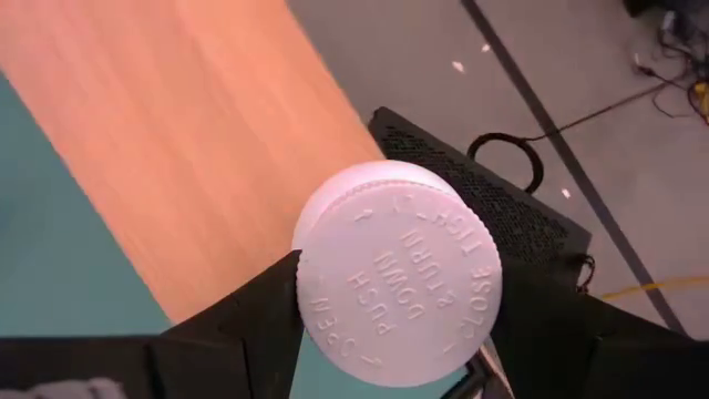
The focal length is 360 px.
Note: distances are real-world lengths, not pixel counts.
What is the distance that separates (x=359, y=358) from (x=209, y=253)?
7.52 inches

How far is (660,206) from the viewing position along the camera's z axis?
5.840 ft

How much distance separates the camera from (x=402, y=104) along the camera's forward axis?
4.841ft

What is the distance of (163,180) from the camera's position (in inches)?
9.78

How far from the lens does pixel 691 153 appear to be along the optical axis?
1879 millimetres

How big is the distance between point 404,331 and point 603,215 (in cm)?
196.9

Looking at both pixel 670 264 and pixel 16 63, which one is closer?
pixel 16 63

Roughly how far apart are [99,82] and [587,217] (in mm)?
1925

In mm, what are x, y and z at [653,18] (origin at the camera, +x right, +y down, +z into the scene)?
(1589, -980, 1907)

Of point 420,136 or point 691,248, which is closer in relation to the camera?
point 420,136

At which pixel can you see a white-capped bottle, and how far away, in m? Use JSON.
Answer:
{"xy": [400, 272], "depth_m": 0.085}

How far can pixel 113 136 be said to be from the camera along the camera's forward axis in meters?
0.244

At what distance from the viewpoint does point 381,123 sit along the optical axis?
0.792 metres

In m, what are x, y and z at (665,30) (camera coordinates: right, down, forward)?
(1.659, -0.917, 1.913)

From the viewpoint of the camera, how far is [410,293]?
86 mm

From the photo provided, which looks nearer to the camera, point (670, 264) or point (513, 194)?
point (513, 194)

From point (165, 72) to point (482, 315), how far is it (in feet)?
0.886

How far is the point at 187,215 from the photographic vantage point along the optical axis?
0.249 meters
